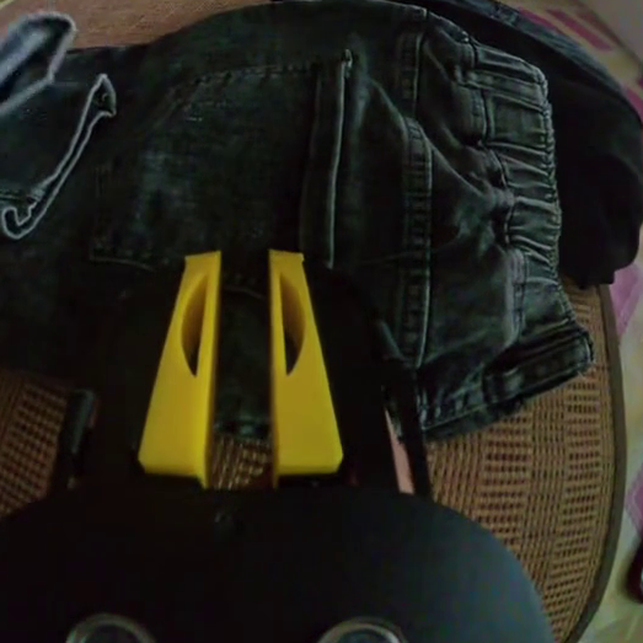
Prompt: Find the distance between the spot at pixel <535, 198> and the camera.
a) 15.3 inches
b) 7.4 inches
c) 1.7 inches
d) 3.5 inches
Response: b

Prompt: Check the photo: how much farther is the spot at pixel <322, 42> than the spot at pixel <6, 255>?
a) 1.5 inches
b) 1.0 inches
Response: a

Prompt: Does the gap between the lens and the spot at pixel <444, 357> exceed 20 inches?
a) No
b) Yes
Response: a

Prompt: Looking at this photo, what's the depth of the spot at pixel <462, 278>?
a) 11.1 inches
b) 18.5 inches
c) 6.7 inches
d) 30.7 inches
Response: c

